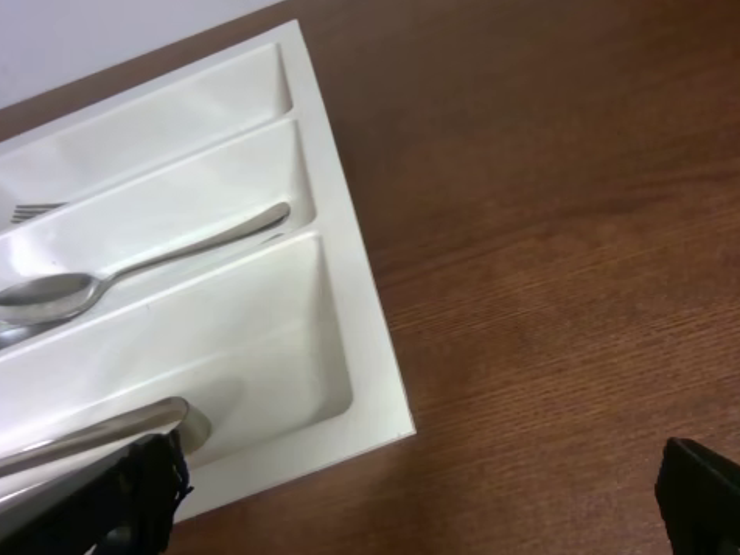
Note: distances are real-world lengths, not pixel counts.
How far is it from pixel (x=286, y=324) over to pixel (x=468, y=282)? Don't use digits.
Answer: Ten centimetres
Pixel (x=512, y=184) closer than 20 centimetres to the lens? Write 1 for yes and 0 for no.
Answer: 0
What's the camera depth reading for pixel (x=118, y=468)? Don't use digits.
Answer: Eight centimetres
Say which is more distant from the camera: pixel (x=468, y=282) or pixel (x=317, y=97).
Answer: Pixel (x=317, y=97)
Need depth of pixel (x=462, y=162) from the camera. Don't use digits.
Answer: Thirty-one centimetres
